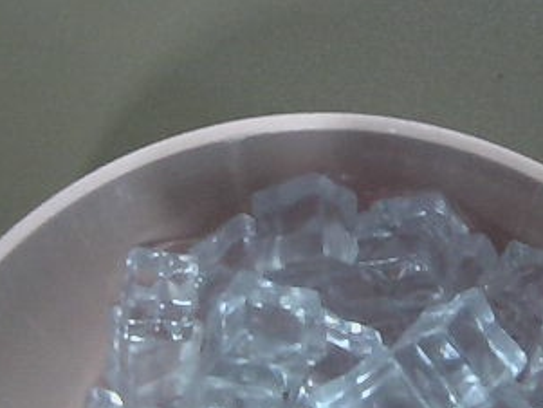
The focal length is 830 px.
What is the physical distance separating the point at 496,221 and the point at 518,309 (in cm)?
2.3

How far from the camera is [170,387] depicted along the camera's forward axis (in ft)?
0.748

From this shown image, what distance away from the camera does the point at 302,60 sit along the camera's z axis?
26.8 centimetres

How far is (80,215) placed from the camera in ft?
0.615

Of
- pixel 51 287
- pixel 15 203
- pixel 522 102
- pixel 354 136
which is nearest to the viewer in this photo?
pixel 354 136

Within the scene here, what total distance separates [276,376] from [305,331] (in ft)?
0.043

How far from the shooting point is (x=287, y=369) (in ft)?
0.704

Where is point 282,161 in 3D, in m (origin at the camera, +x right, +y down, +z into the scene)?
(0.003, -0.010, 0.199)

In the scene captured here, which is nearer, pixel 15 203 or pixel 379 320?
pixel 379 320

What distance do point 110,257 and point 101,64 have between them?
0.085 m

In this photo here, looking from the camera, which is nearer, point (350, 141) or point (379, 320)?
point (350, 141)

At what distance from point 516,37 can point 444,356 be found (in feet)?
0.354

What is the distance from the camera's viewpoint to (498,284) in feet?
0.691

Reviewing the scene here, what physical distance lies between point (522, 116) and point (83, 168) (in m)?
0.144

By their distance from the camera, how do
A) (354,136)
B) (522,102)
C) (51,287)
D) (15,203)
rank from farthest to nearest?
(15,203) → (522,102) → (51,287) → (354,136)

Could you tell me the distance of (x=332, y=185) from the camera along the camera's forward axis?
0.716ft

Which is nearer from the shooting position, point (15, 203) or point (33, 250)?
point (33, 250)

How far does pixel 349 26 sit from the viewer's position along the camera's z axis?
0.869 feet

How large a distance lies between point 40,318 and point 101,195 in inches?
1.85

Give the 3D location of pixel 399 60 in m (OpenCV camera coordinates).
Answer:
(0.041, -0.046, 0.263)

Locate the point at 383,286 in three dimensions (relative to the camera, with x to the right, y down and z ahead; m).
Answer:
(0.029, 0.021, 0.217)

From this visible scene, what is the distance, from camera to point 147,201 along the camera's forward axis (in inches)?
7.85

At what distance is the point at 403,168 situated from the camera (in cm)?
19.6
